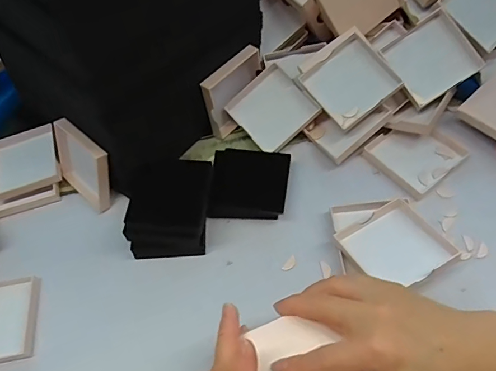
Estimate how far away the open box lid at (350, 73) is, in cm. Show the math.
Edge pixels: (325, 46), (375, 108)
Actual span ≈ 8.7 cm
Span in pixels = √((375 − 325)² + (108 − 46)²) = 80 px
Focal length ≈ 420 px
Depth = focal length × actual span ÷ span in pixels = 420 × 8.7 ÷ 80 = 45.7 cm
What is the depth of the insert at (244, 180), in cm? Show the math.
Edge pixels: (211, 183), (287, 183)
Actual span ≈ 8.1 cm
Span in pixels = 287 − 211 = 76 px
Depth = focal length × actual span ÷ span in pixels = 420 × 8.1 ÷ 76 = 44.8 cm
